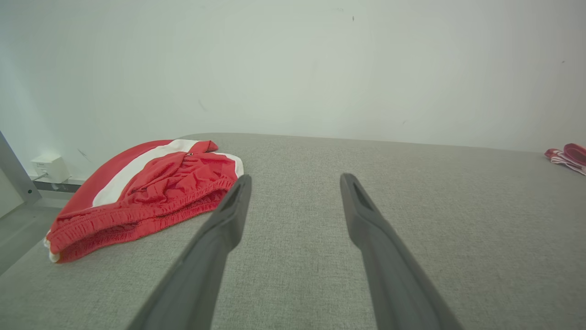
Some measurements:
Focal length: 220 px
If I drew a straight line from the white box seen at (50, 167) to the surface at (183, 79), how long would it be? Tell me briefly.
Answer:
Around 59.6 centimetres, point to point.
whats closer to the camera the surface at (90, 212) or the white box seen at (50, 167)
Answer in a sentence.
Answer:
The nearer one is the surface at (90, 212).
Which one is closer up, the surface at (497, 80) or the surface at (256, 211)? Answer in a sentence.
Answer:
The surface at (256, 211) is closer to the camera.
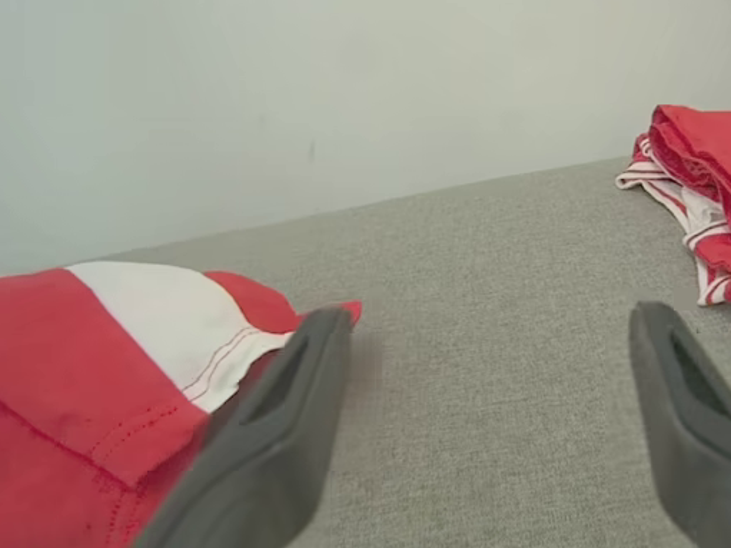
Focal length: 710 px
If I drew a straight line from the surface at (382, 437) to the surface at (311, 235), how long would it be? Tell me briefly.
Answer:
Around 21.0 centimetres, point to point.
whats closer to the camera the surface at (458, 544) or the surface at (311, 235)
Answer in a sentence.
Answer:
The nearer one is the surface at (458, 544).
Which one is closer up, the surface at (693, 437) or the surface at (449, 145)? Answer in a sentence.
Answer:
The surface at (693, 437) is closer to the camera.
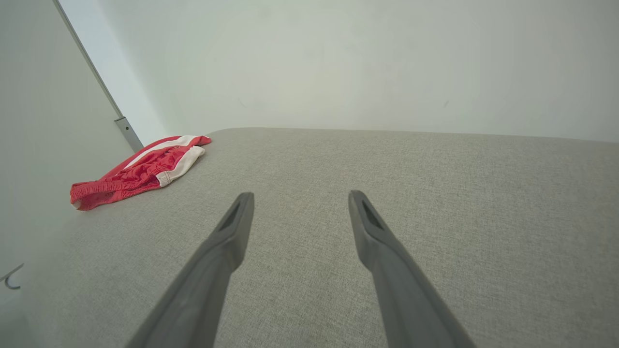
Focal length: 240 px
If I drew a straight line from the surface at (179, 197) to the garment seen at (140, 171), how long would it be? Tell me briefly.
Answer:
Around 14.5 centimetres, point to point.
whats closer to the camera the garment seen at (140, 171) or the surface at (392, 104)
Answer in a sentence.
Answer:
The nearer one is the garment seen at (140, 171).
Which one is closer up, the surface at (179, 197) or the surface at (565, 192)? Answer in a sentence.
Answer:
The surface at (565, 192) is closer to the camera.
